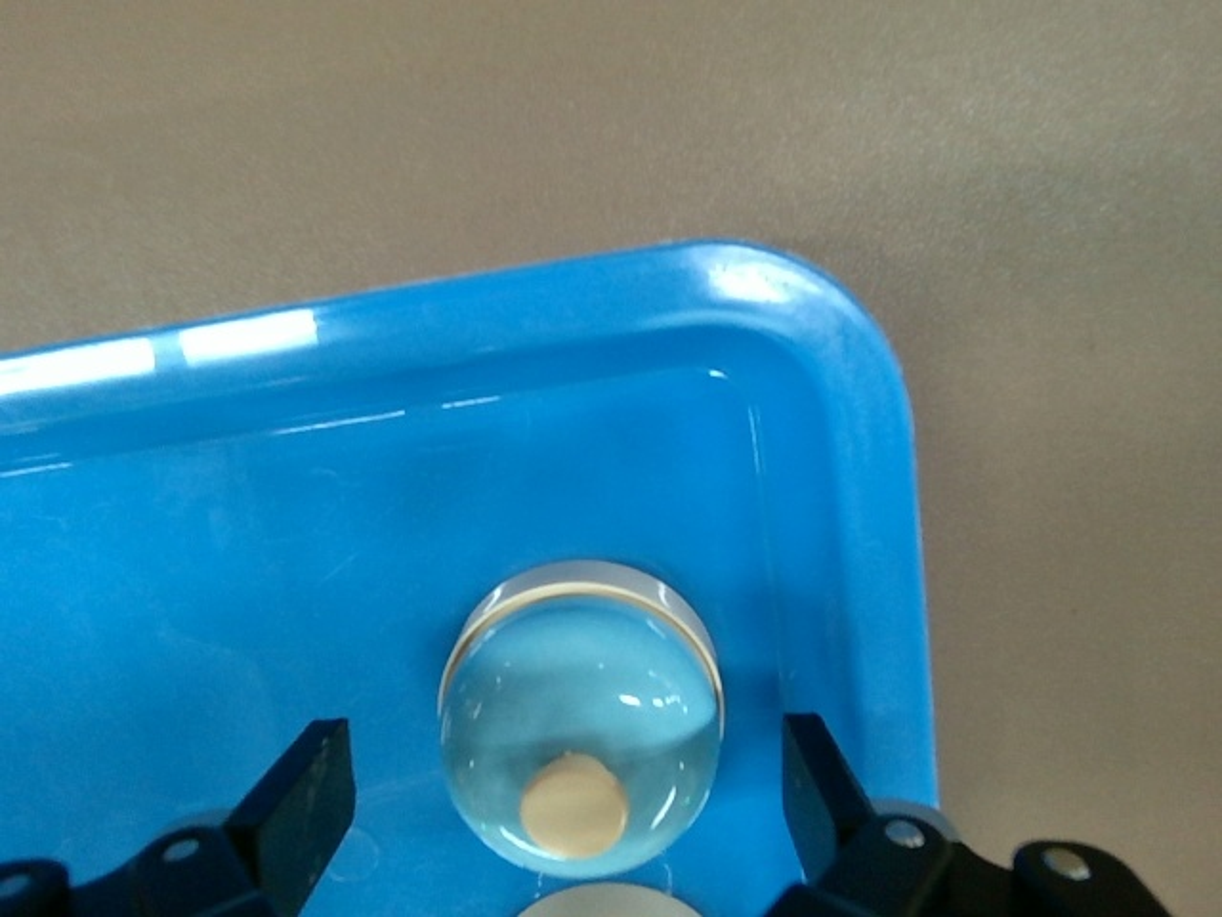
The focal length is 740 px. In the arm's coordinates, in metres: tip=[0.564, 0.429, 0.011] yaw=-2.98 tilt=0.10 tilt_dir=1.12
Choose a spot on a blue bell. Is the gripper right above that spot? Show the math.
Blue bell: at (583, 717)
Spot straight below the gripper: (566, 730)
Offset right in the image ~ 0.007 m
Offset up in the image ~ 0.016 m
Image right, in the arm's axes = (cos(yaw), sin(yaw)) = (cos(-2.98), sin(-2.98)) = (-0.987, -0.161)
Image up, in the arm's axes = (-sin(yaw), cos(yaw)) = (0.161, -0.987)
Move = offset right * image right + offset up * image up = 0.007 * (-0.987, -0.161) + 0.016 * (0.161, -0.987) = (-0.004, -0.017) m
Goal = tip + move = (0.564, 0.429) + (-0.004, -0.017) = (0.560, 0.412) m
Distance to move = sqrt((-0.004)**2 + (-0.017)**2) = 0.017 m
Lined up (within 0.02 m)? 0.017 < 0.02, so yes
